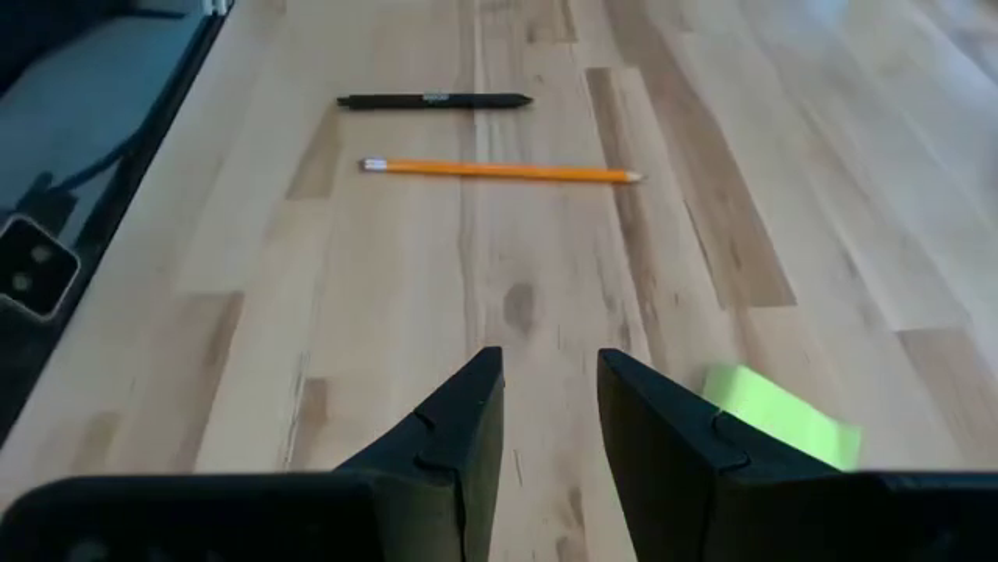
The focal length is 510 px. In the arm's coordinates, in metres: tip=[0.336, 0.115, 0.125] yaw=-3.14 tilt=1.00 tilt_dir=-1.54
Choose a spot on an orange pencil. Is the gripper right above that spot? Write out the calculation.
Orange pencil: at (371, 164)
Spot straight below the gripper: (544, 513)
Error right in the image ~ -0.110 m
Error up in the image ~ 0.218 m
Image right, in the arm's axes = (cos(yaw), sin(yaw)) = (cos(-3.14), sin(-3.14)) = (-1.000, -0.002)
Image up, in the arm's axes = (-sin(yaw), cos(yaw)) = (0.002, -1.000)
Move = error right * image right + error up * image up = -0.110 * (-1.000, -0.002) + 0.218 * (0.002, -1.000) = (0.110, -0.218) m
Target = tip + move = (0.336, 0.115) + (0.110, -0.218) = (0.446, -0.103) m
Distance to move = sqrt(0.110**2 + (-0.218)**2) = 0.244 m
Lined up (within 0.02 m)? 0.244 >= 0.02, so no
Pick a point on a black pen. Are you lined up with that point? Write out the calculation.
Black pen: at (376, 100)
Spot straight below the gripper: (544, 513)
Error right in the image ~ -0.116 m
Error up in the image ~ 0.283 m
Image right, in the arm's axes = (cos(yaw), sin(yaw)) = (cos(-3.14), sin(-3.14)) = (-1.000, -0.002)
Image up, in the arm's axes = (-sin(yaw), cos(yaw)) = (0.002, -1.000)
Move = error right * image right + error up * image up = -0.116 * (-1.000, -0.002) + 0.283 * (0.002, -1.000) = (0.117, -0.283) m
Target = tip + move = (0.336, 0.115) + (0.117, -0.283) = (0.453, -0.168) m
Distance to move = sqrt(0.117**2 + (-0.283)**2) = 0.306 m
Lined up (within 0.02 m)? 0.306 >= 0.02, so no
